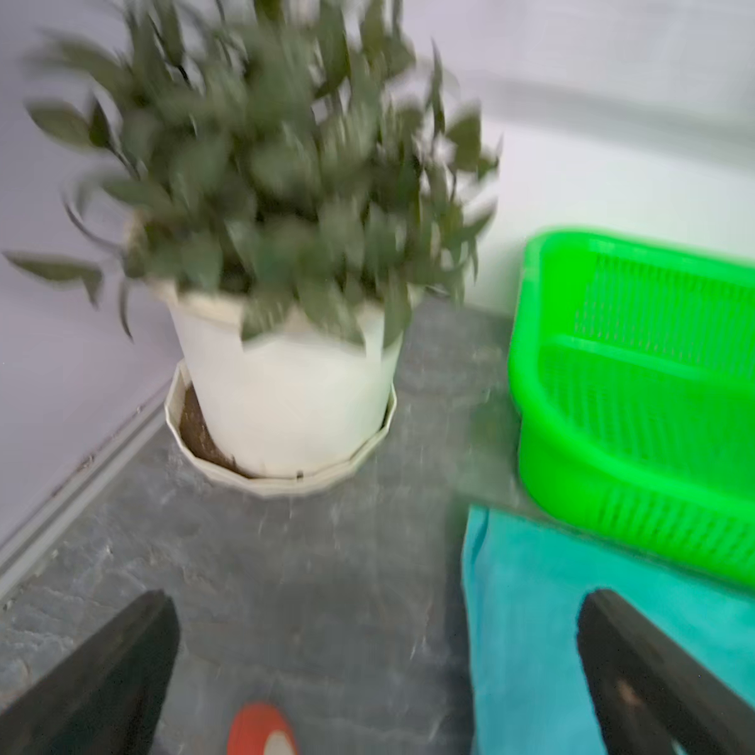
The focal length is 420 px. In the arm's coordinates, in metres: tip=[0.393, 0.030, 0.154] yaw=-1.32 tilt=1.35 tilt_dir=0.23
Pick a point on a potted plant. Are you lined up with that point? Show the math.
Potted plant: at (277, 262)
Spot straight below the gripper: below the image
Gap right in the image ≈ -0.033 m
Gap up in the image ≈ 0.087 m
Image right, in the arm's axes = (cos(yaw), sin(yaw)) = (cos(-1.32), sin(-1.32)) = (0.248, -0.969)
Image up, in the arm's axes = (-sin(yaw), cos(yaw)) = (0.969, 0.248)
Move = gap right · image right + gap up · image up = -0.033 · (0.248, -0.969) + 0.087 · (0.969, 0.248) = (0.076, 0.054) m
Target = tip + move = (0.393, 0.030) + (0.076, 0.054) = (0.469, 0.084) m
Distance to move = √(0.076² + 0.054²) = 0.093 m
Lined up (within 0.02 m)? 0.093 ≥ 0.02, so no
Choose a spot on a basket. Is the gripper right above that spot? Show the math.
Basket: at (741, 404)
Spot straight below the gripper: below the image
Gap right in the image ≈ 0.345 m
Gap up in the image ≈ 0.230 m
Image right, in the arm's axes = (cos(yaw), sin(yaw)) = (cos(-1.32), sin(-1.32)) = (0.248, -0.969)
Image up, in the arm's axes = (-sin(yaw), cos(yaw)) = (0.969, 0.248)
Move = gap right · image right + gap up · image up = 0.345 · (0.248, -0.969) + 0.230 · (0.969, 0.248) = (0.308, -0.277) m
Target = tip + move = (0.393, 0.030) + (0.308, -0.277) = (0.701, -0.247) m
Distance to move = √(0.308² + (-0.277)²) = 0.414 m
Lined up (within 0.02 m)? 0.414 ≥ 0.02, so no
